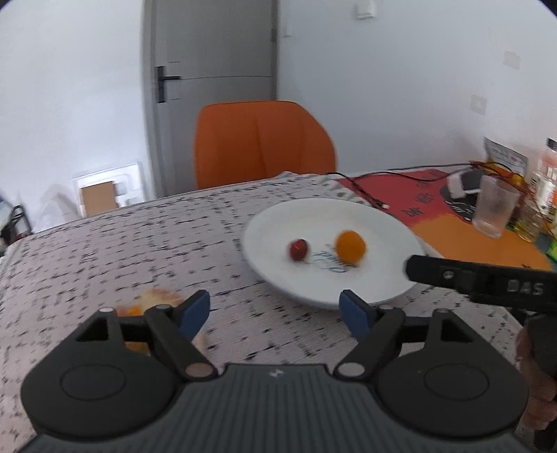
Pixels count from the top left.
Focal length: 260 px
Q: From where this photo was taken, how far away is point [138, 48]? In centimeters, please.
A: about 106.9 cm
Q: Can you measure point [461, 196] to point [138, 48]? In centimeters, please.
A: about 169.5 cm
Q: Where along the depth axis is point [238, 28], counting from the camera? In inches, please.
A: about 49.6 in
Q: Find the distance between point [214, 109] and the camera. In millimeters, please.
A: about 671 mm
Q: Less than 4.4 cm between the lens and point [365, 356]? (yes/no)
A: no
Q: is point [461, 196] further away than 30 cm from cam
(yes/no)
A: yes
